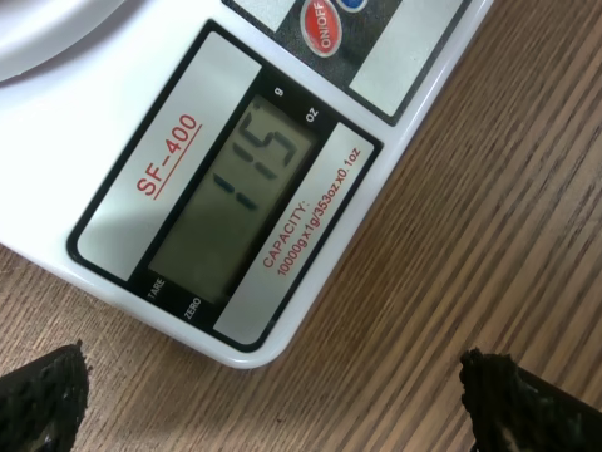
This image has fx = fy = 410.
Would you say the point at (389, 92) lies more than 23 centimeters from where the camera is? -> Nope
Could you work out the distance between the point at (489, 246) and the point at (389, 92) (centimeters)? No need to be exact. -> 6
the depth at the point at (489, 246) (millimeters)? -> 135
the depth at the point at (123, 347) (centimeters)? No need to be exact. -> 12
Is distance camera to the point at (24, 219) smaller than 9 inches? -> Yep
